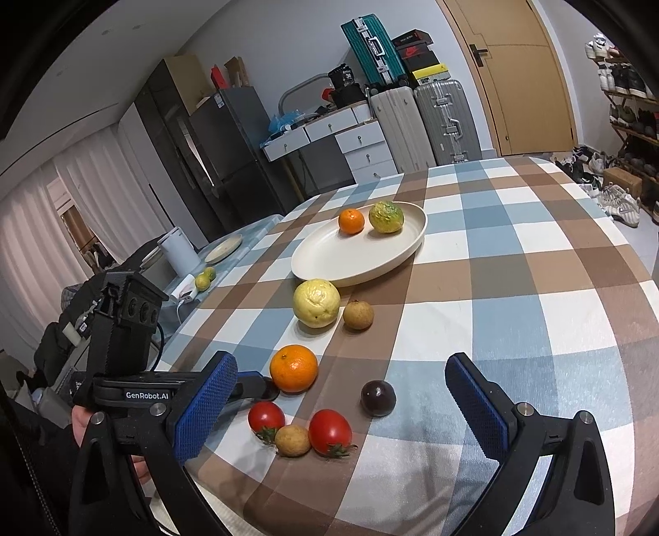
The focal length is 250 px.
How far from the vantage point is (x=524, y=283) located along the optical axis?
0.194 meters

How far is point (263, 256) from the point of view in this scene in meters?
0.510

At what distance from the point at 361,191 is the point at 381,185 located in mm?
51

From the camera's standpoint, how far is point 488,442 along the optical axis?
0.211 feet

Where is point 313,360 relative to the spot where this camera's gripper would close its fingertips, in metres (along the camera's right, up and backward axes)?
(-0.024, -0.026, -0.075)

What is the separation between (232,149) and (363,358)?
2.393 meters

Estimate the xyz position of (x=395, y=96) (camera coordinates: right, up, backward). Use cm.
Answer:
(37.6, 130.8, -136.1)

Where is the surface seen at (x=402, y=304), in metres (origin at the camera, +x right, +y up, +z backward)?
(0.061, -0.019, -0.244)

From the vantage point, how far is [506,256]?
0.755ft

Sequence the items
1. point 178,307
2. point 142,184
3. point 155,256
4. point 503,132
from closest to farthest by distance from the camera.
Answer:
point 178,307 → point 155,256 → point 503,132 → point 142,184

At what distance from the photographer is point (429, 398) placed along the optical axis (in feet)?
0.520

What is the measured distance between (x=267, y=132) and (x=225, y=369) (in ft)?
8.517

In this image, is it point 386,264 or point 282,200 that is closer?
point 386,264

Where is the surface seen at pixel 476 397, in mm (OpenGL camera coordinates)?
(50, -42, -77)

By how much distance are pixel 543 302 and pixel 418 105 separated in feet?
5.896

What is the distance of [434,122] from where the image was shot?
140.0 cm

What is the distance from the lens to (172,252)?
1019 mm

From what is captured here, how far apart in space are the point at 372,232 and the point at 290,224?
0.298 meters

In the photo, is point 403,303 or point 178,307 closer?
point 403,303

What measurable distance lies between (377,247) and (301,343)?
17.0 centimetres

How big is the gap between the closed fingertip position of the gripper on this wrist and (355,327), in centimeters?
10.5

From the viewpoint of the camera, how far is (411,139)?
1.550 m

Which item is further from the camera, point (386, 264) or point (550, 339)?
point (386, 264)

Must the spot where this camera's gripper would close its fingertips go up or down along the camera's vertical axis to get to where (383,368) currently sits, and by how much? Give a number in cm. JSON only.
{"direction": "down", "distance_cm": 3.1}

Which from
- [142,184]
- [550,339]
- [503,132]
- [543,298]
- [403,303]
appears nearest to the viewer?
[550,339]

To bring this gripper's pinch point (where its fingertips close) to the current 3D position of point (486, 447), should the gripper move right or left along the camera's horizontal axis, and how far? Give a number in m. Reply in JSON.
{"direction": "right", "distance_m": 0.050}

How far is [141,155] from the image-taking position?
2.217 m
